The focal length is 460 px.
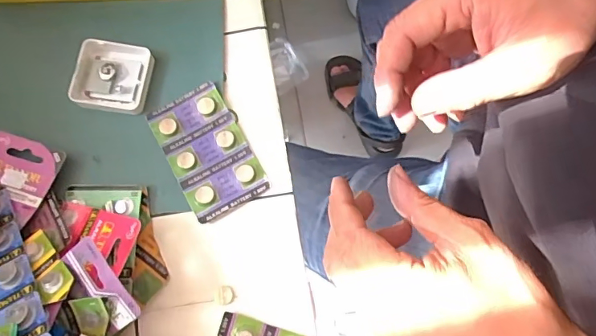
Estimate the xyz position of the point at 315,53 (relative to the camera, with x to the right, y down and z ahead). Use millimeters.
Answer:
(41, -273, 1105)

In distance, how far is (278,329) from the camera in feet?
0.89

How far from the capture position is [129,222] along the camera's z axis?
10.59 inches

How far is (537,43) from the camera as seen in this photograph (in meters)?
0.23

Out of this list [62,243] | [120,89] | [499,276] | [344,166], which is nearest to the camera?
[499,276]

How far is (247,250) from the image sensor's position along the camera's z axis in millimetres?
285

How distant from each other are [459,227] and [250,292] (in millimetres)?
127

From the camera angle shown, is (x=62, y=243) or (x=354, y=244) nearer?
(x=354, y=244)

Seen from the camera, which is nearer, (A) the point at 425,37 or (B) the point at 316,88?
(A) the point at 425,37

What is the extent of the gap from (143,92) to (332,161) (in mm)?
270

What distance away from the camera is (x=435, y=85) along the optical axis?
0.24 meters

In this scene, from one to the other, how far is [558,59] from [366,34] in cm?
47.3

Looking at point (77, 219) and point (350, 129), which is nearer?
point (77, 219)

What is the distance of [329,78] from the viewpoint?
105.2 cm

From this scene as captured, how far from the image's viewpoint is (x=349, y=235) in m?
0.22

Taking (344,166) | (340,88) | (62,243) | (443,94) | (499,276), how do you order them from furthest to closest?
(340,88)
(344,166)
(62,243)
(443,94)
(499,276)

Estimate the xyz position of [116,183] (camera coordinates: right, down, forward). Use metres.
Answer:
(-0.115, 0.010, 0.294)

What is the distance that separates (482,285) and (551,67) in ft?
0.37

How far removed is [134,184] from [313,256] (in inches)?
9.73

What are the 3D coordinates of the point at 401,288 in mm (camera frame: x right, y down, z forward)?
(46, 53, 206)

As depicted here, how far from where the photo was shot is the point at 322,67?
1.09 metres

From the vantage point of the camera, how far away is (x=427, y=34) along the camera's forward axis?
0.771 ft

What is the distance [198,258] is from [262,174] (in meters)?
0.06
